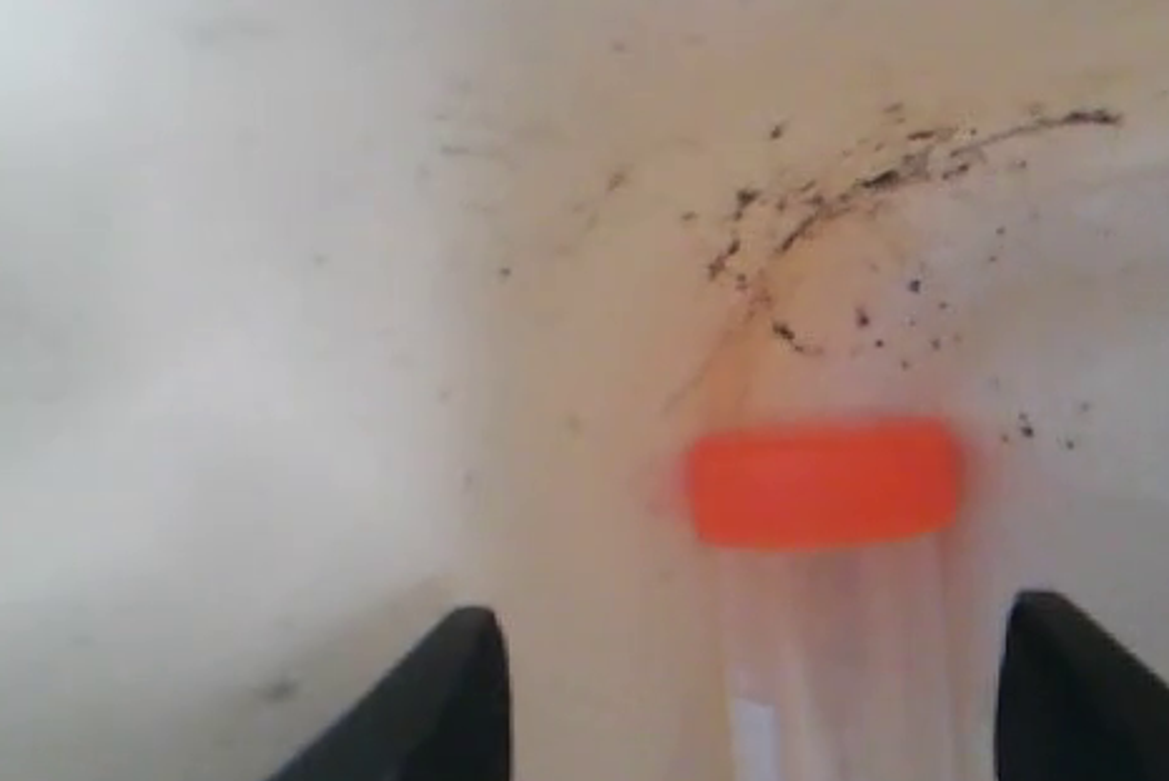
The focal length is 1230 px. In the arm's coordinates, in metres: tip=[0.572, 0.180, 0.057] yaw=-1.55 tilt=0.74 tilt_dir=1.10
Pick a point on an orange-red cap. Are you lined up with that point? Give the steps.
Orange-red cap: at (829, 488)
Going straight down, the gripper lands at: (976, 601)
Gap right in the picture ~ -0.012 m
Gap up in the picture ~ 0.014 m
Picture right, in the arm's axes = (cos(yaw), sin(yaw)) = (cos(-1.55), sin(-1.55)) = (0.021, -1.000)
Picture up, in the arm's axes = (-sin(yaw), cos(yaw)) = (1.000, 0.021)
Move = gap right * picture right + gap up * picture up = -0.012 * (0.021, -1.000) + 0.014 * (1.000, 0.021) = (0.014, 0.012) m
Goal = tip + move = (0.572, 0.180) + (0.014, 0.012) = (0.586, 0.192) m
Distance to move = sqrt(0.014**2 + 0.012**2) = 0.018 m
Lined up (within 0.02 m)? 0.018 < 0.02, so yes
